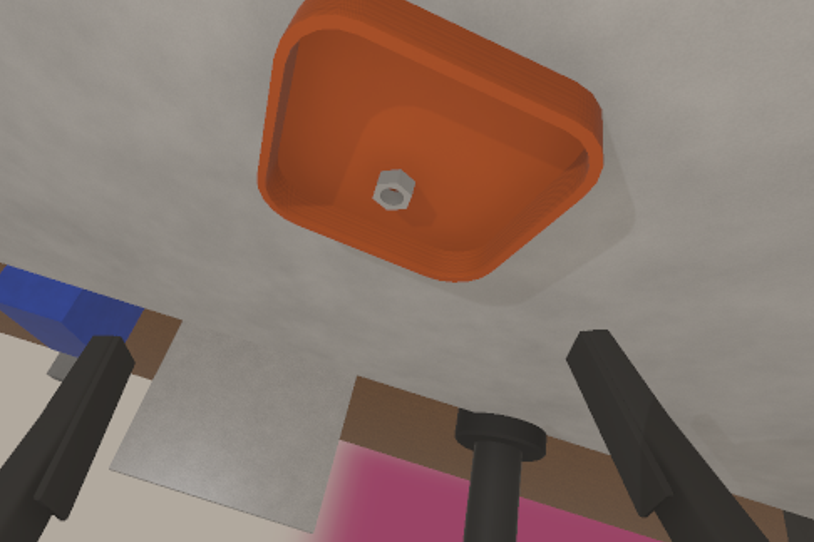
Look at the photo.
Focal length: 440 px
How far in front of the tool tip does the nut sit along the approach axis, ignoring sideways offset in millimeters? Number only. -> 109
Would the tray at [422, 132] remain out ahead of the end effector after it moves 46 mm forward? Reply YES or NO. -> YES.
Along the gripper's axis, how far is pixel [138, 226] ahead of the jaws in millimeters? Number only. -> 186
